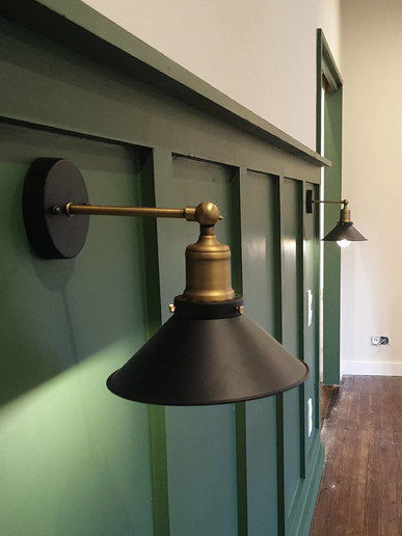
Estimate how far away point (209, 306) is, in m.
0.607
